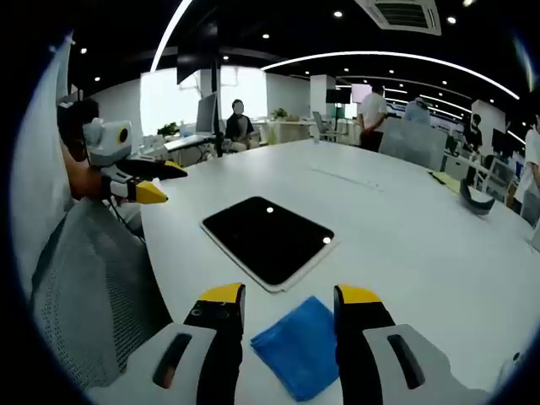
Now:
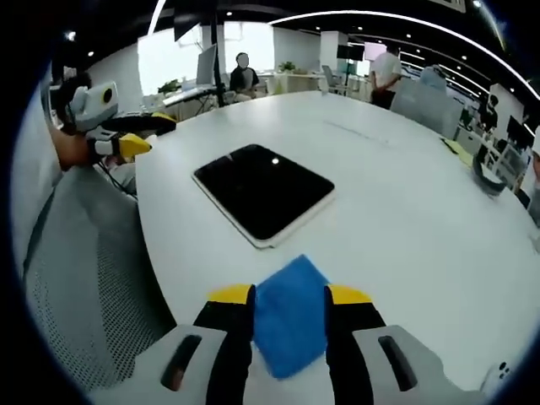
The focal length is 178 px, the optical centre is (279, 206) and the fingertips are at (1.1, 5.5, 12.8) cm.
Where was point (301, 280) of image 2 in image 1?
[312, 317]
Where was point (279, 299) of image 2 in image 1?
[293, 335]
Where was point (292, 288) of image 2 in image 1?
[304, 326]
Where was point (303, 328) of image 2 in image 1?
[317, 357]
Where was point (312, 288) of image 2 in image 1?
[322, 323]
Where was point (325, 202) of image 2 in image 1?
[328, 249]
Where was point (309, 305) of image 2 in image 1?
[322, 337]
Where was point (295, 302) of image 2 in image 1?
[309, 336]
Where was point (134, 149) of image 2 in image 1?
[151, 198]
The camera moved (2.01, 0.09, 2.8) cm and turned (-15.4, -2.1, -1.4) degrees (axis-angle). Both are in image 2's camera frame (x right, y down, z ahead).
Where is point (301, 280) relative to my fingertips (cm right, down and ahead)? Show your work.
Same point in image 1: (312, 317)
Lens distortion: too large to triangulate
Estimated depth: about 16.2 cm
Right of the camera: about 2.1 cm
Down from the camera: about 7.2 cm
Offset = (right, down, depth) - fingertips = (2.1, 7.2, 16.2) - (1.1, 5.5, 12.8) = (1.0, 1.7, 3.4) cm
Between the fingers? no
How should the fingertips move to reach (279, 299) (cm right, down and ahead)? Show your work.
Same point in image 1: (293, 335)
Lens distortion: too large to triangulate
Estimated depth: about 15.1 cm
Right of the camera: about 0.0 cm
Down from the camera: about 8.7 cm
Offset = (right, down, depth) - fingertips = (0.0, 8.7, 15.1) - (1.1, 5.5, 12.8) = (-1.1, 3.2, 2.3) cm
Between the fingers? no
